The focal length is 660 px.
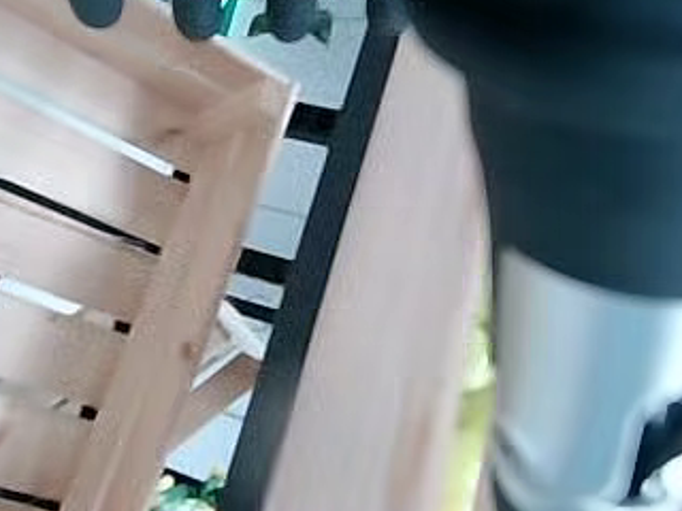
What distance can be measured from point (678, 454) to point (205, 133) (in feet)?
1.658

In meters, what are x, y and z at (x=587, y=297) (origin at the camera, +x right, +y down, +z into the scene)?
(0.025, 0.004, 0.071)

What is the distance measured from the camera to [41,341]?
0.483 meters

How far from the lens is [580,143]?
63mm

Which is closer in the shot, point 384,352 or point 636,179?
point 636,179

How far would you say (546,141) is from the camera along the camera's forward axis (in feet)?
0.211

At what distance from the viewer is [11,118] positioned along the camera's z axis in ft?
1.562

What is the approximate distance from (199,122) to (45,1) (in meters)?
0.147

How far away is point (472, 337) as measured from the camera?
0.172 metres

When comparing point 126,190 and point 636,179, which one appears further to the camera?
point 126,190

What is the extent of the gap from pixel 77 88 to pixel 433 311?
41.7cm

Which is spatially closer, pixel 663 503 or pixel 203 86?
pixel 663 503

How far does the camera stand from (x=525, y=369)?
0.079m

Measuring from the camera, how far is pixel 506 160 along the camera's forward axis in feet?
0.226

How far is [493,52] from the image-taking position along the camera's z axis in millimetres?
62

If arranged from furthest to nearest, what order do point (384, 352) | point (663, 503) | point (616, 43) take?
point (384, 352) > point (663, 503) > point (616, 43)

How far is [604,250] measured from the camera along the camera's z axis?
0.222ft

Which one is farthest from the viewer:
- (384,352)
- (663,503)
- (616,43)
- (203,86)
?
(203,86)

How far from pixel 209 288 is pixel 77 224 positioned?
0.137m

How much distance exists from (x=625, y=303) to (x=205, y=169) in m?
0.489

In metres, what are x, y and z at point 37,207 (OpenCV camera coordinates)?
(-0.231, -0.037, 0.487)

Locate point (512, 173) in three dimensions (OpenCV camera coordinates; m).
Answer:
(0.017, -0.008, 0.069)

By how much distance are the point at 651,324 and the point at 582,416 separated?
1.3 centimetres
